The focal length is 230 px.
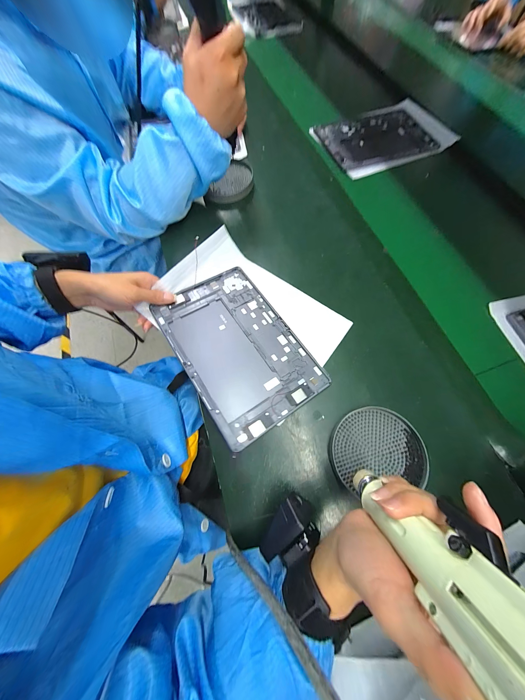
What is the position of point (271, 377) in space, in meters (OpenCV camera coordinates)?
(0.013, 0.040, 0.327)

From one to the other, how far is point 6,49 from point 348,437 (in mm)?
678

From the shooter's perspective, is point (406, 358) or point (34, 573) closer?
point (34, 573)

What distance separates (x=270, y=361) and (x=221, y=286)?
0.517 ft

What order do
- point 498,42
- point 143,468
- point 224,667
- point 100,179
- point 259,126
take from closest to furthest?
point 224,667
point 143,468
point 100,179
point 259,126
point 498,42

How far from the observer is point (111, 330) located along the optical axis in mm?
1208

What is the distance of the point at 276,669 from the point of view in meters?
0.171

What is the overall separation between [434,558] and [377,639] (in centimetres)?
18.3

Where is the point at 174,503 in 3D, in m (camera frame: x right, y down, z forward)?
(-0.120, 0.211, 0.311)

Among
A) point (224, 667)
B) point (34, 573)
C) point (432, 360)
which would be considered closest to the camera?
point (34, 573)

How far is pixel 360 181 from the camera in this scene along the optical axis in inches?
19.73

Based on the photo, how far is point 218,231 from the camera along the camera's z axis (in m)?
0.383

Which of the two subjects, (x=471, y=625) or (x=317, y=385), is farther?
(x=317, y=385)

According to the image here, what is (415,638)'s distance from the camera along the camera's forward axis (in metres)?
0.114

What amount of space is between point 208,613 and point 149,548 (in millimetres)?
97

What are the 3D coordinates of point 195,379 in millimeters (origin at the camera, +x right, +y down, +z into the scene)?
(-92, 40, 311)

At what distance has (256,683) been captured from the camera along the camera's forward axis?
6.87 inches

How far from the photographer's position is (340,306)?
0.371m

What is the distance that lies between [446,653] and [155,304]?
41.1 centimetres

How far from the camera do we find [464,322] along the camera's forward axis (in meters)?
0.368

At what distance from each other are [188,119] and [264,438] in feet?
1.547

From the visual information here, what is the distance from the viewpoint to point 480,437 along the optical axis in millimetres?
298

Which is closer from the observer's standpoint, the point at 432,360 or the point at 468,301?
the point at 432,360
